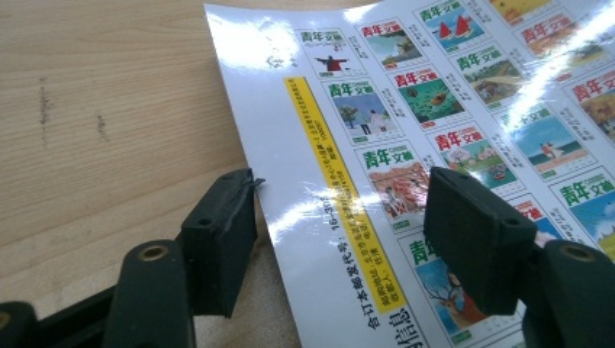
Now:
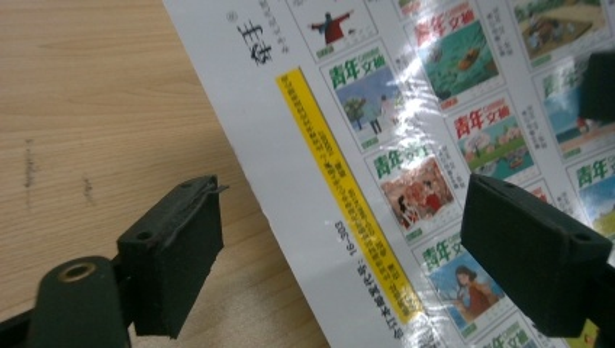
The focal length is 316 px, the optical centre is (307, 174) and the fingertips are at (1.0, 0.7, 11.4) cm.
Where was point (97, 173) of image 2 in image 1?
[110, 109]
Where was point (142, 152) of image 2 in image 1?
[155, 89]
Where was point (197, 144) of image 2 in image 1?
[211, 79]
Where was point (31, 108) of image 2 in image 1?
[43, 47]
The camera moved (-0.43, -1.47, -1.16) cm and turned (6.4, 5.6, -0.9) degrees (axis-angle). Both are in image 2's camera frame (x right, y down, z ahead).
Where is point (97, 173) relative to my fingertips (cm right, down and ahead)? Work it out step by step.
Same point in image 1: (110, 109)
Lens distortion: small
With the camera's turn undone = (110, 109) rotated by (-6.4, -5.6, 0.9) degrees = (69, 138)
Parallax in y = 138 − 173 = -35 px
Pixels from centre = 138 − 174 = -36 px
Depth = (focal length × move down − pixels from centre × move ahead) ÷ parallax = (316 × (-1.47) − (-36) × (-1.16)) ÷ (-35) = (-464.52 − 41.76) ÷ (-35) = -506.28 ÷ (-35) = 14.5 cm
Right of the camera = (x − centre x) × depth ÷ focal length = (97 − 307) × 14.5 ÷ 316 = -9.6 cm
Down from the camera = (y − centre y) × depth ÷ focal length = (173 − 174) × 14.5 ÷ 316 = 0.0 cm
Offset = (right, down, depth) − fingertips = (-9.6, 0.0, 14.5) − (1.0, 0.7, 11.4) = (-10.6, -0.7, 3.1) cm
Would closing now pinch that exact spot? no
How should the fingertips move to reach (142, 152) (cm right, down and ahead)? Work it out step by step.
Same point in image 1: (155, 89)
Lens distortion: small
With the camera's turn undone = (155, 89) rotated by (-6.4, -5.6, 0.9) degrees = (120, 120)
Parallax in y = 120 − 152 = -32 px
Pixels from centre = 120 − 174 = -54 px
Depth = (focal length × move down − pixels from centre × move ahead) ÷ parallax = (316 × (-1.47) − (-54) × (-1.16)) ÷ (-32) = (-464.52 − 62.64) ÷ (-32) = -527.16 ÷ (-32) = 16.5 cm
Right of the camera = (x − centre x) × depth ÷ focal length = (142 − 307) × 16.5 ÷ 316 = -8.6 cm
Down from the camera = (y − centre y) × depth ÷ focal length = (152 − 174) × 16.5 ÷ 316 = -1.1 cm
Offset = (right, down, depth) − fingertips = (-8.6, -1.1, 16.5) − (1.0, 0.7, 11.4) = (-9.6, -1.8, 5.1) cm
Would closing now pinch that exact spot? no
